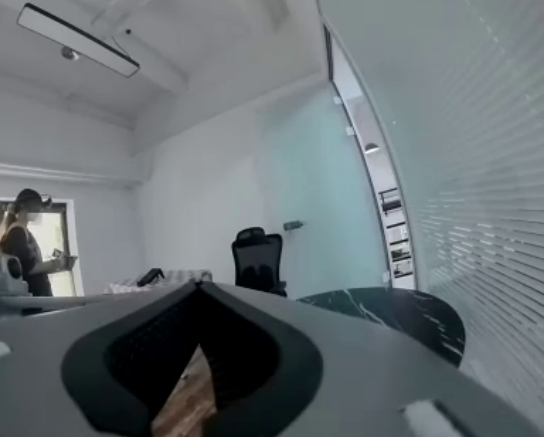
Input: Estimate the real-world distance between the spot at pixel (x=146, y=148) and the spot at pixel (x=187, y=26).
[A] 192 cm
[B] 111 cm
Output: A
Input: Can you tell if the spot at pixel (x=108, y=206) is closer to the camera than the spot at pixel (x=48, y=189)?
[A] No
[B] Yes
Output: A
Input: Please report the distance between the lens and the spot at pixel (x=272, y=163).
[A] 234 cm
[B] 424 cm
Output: A
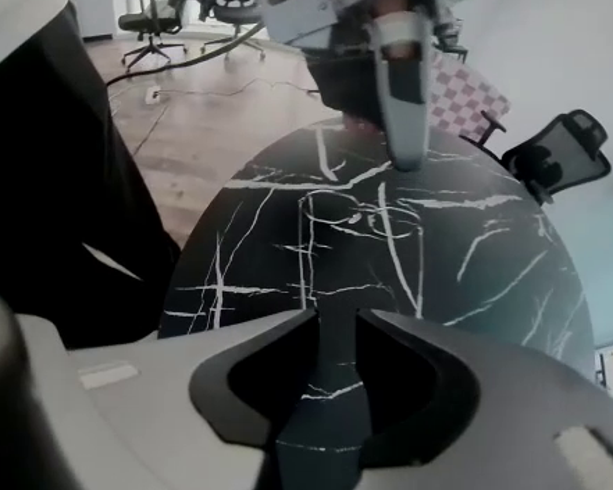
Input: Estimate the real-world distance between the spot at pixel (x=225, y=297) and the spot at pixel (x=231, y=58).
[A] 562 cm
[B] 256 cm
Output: B
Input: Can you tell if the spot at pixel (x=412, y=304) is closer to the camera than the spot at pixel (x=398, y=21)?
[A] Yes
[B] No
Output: B
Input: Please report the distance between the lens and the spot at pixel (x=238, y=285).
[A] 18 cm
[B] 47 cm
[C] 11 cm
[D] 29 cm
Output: A
